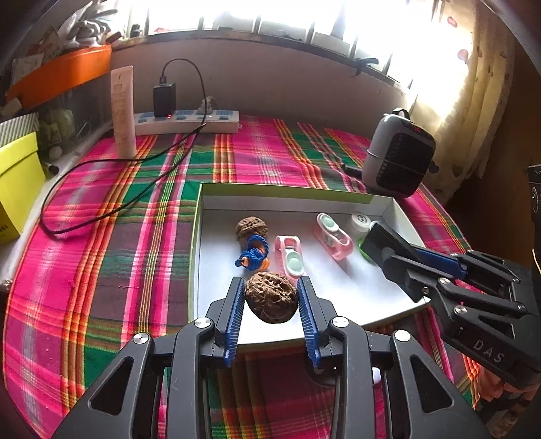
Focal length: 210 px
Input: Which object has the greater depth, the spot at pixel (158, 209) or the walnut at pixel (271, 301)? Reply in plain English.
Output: The spot at pixel (158, 209) is more distant.
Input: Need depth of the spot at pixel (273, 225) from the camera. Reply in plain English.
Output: 21.6 cm, roughly.
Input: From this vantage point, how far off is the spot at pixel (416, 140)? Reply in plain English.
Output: 23.7 cm from the camera.
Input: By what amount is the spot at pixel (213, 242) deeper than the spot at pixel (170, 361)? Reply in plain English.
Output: 12.5 cm.
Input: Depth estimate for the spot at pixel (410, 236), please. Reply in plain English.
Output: It's 21.3 cm away.
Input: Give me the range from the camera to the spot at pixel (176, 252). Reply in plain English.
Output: I'd say 17.4 cm.
